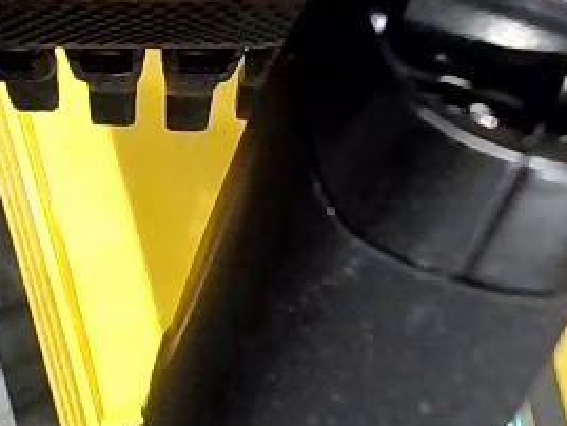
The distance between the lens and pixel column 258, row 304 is 6.5 centimeters.
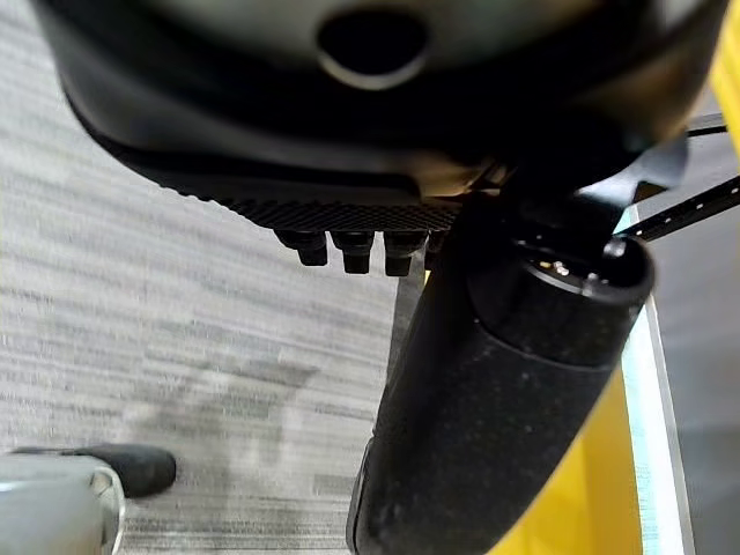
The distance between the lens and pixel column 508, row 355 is 6.1 centimeters.
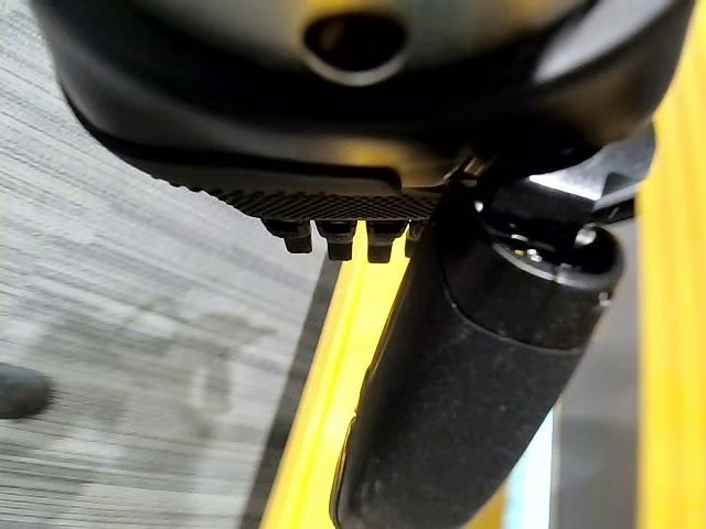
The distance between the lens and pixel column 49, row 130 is 46.4 centimeters.
